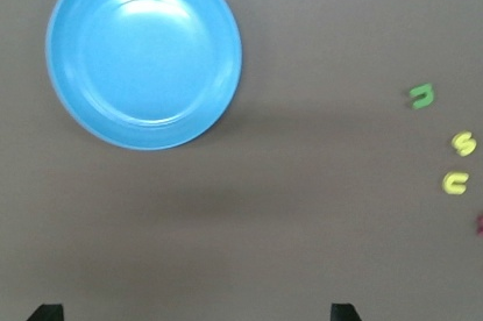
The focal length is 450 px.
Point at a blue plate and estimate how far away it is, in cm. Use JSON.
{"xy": [144, 48], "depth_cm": 47.5}
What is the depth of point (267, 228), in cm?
53.7
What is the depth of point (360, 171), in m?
0.52
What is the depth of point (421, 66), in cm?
49.1
